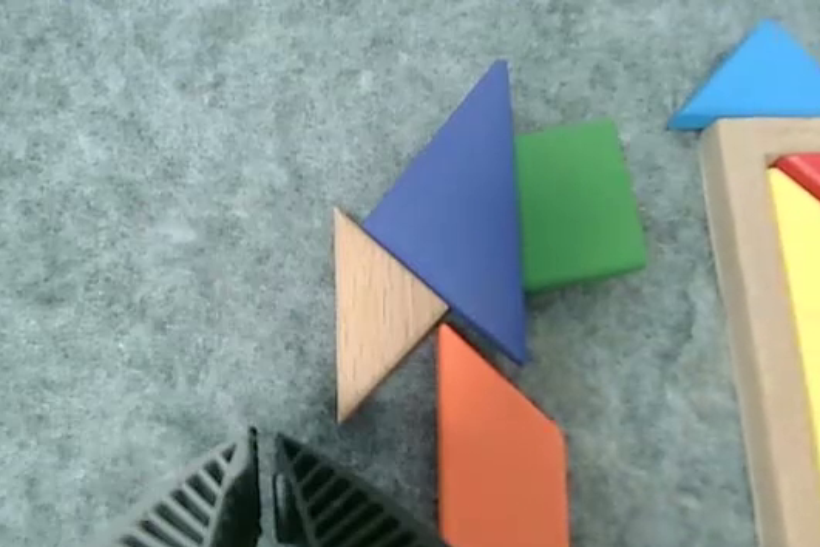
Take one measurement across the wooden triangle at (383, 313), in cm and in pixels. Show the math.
Real span ≈ 2.2 cm
Edge pixels: (335, 314), (446, 312)
Span in the image = sqrt((446 - 335)^2 + (314 - 312)^2) = 111 px
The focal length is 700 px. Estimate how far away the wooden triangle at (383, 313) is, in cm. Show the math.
Depth = focal length * real span / span in the image = 700 * 2.2 / 111 = 13.9 cm
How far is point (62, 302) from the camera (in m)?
0.14
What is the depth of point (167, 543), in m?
0.10
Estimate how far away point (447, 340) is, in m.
0.13
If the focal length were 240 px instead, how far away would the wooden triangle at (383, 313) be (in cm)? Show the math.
Depth = focal length * real span / span in the image = 240 * 2.2 / 111 = 4.8 cm
